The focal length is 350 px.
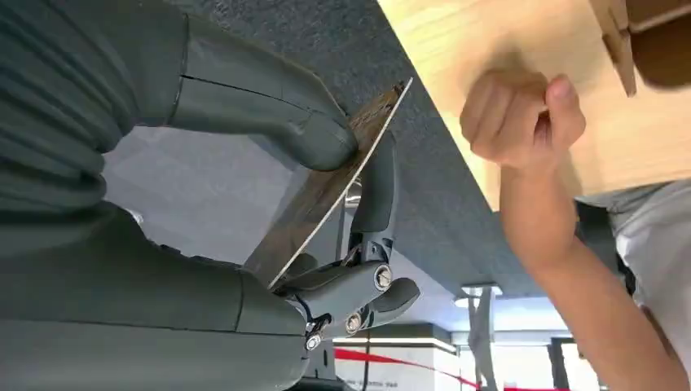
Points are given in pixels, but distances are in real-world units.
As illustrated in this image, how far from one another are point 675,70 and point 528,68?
6.83 inches

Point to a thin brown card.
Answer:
(326, 195)

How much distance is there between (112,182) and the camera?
7.420 ft

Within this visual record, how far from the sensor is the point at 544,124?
11.94 inches

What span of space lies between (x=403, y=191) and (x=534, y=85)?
1655 mm

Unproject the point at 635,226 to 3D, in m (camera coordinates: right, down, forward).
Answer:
(0.563, 0.055, 0.677)

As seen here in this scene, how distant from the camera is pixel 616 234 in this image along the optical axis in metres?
0.729

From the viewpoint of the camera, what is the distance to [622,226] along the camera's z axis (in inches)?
27.91

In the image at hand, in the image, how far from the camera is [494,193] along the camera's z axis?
0.494 m

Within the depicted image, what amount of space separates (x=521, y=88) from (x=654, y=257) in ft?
1.765

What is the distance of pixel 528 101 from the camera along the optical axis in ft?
0.950

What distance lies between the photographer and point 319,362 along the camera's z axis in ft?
3.516

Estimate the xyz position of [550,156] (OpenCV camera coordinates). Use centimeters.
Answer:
(18.3, -3.7, 31.4)

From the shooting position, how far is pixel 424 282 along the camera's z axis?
3356 millimetres

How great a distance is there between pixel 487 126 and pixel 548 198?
132mm
